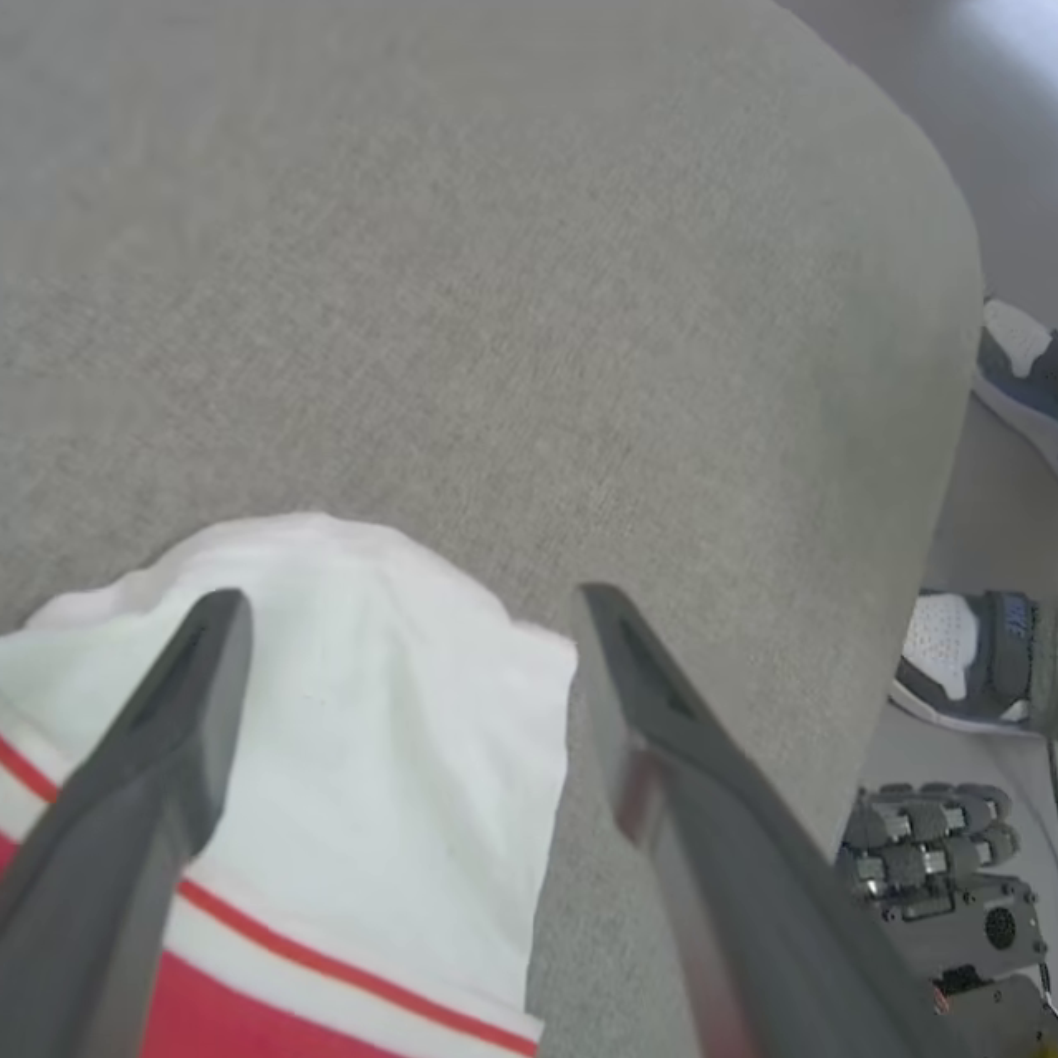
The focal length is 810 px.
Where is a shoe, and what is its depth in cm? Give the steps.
Location: (961, 686)
Edge pixels: (960, 731), (964, 597)
Size in the image = sqrt((964 - 960)**2 + (731 - 597)**2) = 134 px
Physical size ~ 11.7 cm
Depth = focal length * physical size / size in the image = 810 * 11.7 / 134 = 70.7 cm
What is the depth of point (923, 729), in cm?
70.7
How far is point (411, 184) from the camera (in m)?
0.245
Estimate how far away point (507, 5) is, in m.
0.290
